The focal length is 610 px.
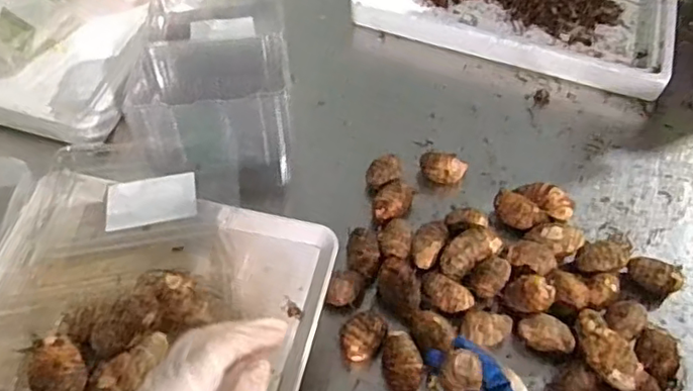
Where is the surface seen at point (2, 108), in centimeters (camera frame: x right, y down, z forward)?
(-41.2, -10.6, 75.0)

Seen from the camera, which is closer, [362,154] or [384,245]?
[384,245]

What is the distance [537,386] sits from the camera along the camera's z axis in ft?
2.092

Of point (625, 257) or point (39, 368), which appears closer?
point (39, 368)

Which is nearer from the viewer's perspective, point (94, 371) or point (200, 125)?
point (94, 371)

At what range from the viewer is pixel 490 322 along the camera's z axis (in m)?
0.638

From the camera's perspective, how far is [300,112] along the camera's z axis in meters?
0.837

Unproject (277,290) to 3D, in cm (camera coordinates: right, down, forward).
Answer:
(-6.2, 8.5, 56.2)

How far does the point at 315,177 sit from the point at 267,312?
0.930 ft

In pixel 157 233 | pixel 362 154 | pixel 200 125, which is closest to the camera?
pixel 157 233

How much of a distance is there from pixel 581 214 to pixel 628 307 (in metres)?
0.149

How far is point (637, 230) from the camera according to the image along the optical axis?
0.741 m

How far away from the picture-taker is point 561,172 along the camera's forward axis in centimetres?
78.5

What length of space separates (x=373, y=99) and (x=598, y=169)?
1.046ft

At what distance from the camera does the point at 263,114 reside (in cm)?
65.1

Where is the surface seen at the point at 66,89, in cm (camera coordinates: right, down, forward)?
(-36.1, -13.9, 80.1)

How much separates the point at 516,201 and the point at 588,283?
0.399ft

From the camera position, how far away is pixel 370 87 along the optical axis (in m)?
0.860

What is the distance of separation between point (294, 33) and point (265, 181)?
256mm

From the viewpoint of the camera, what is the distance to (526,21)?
91.5cm

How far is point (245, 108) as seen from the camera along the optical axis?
64.5 centimetres

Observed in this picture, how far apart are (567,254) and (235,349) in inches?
17.87

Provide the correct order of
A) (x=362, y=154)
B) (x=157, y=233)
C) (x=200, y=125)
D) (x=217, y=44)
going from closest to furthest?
(x=157, y=233) < (x=200, y=125) < (x=217, y=44) < (x=362, y=154)
